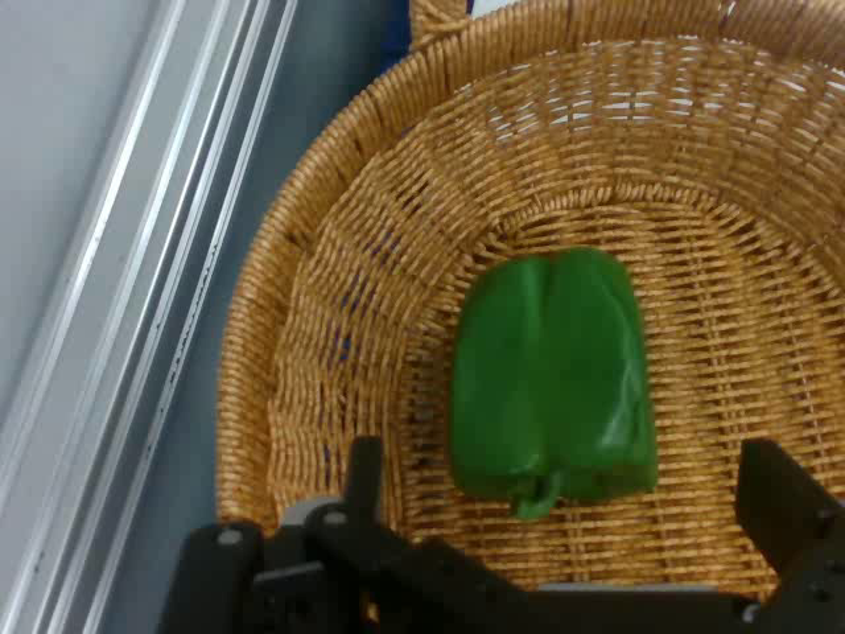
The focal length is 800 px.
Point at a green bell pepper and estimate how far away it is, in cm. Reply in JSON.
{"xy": [555, 377], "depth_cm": 24.6}
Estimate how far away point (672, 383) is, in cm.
29.5
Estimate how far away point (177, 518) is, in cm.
46.3
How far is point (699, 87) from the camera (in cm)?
29.5
